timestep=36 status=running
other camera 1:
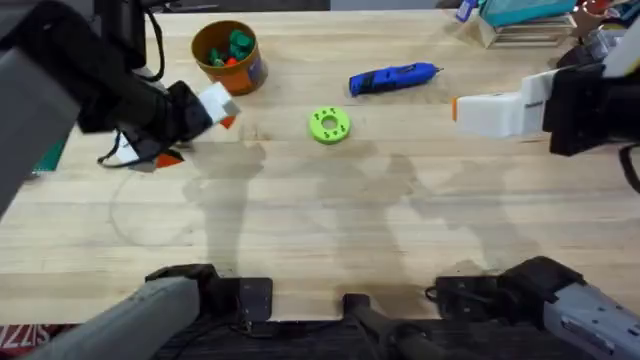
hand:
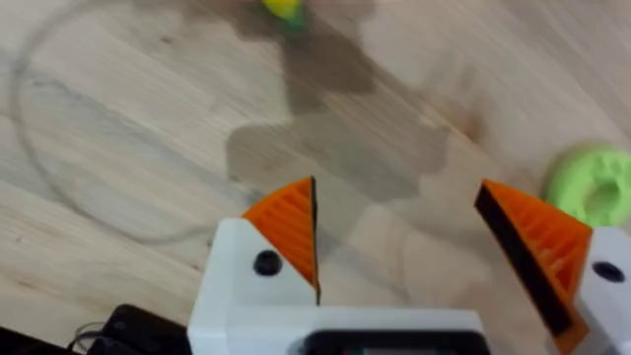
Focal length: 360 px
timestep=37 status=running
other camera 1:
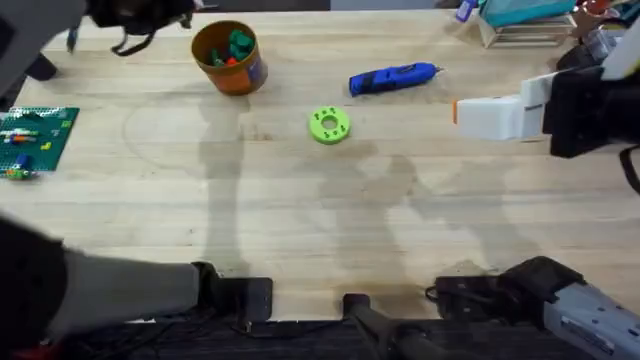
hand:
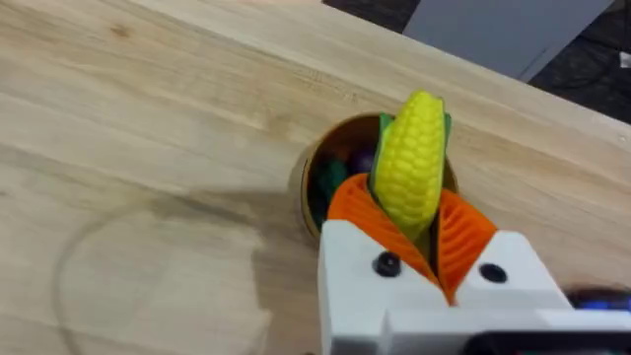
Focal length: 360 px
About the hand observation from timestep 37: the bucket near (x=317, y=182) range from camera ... 337 mm
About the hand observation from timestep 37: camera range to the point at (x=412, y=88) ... 445 mm
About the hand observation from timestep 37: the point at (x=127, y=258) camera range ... 339 mm
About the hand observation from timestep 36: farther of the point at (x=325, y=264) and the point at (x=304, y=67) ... the point at (x=325, y=264)
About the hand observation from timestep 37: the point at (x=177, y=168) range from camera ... 367 mm
